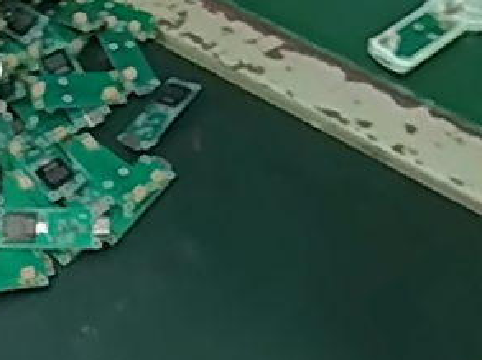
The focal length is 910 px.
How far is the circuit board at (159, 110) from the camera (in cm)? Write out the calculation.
Endpoints: (190, 81), (131, 151)
Actual span: about 4.6 cm
Apparent span = sqrt((190 - 131)^2 + (151 - 81)^2) = 92 px
Distance from the camera = focal length * actual span / apparent span = 910 * 4.6 / 92 = 45.5 cm
